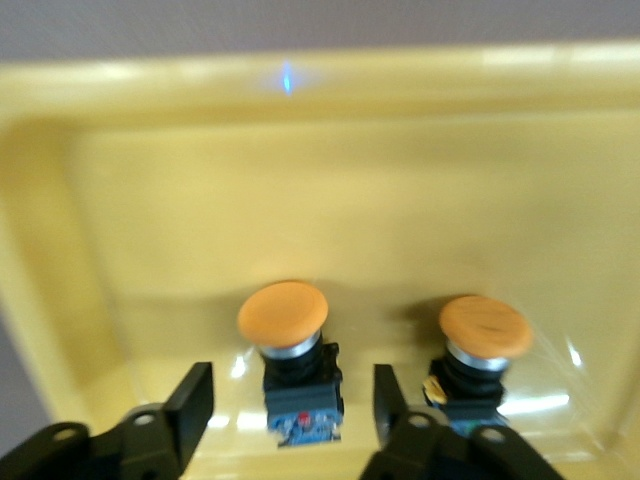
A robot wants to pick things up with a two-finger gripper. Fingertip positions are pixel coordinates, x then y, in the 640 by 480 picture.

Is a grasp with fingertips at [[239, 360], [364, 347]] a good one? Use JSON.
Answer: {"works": true}

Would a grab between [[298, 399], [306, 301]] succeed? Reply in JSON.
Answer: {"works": false, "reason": "too_narrow"}

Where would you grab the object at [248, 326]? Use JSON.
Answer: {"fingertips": [[245, 363], [358, 344]]}

